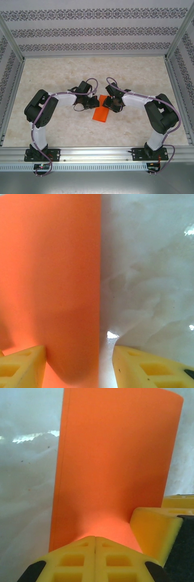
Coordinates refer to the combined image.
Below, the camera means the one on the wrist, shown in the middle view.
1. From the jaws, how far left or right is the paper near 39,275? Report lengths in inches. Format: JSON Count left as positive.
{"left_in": 0.9}
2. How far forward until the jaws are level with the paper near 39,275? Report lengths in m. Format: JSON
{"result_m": 0.016}
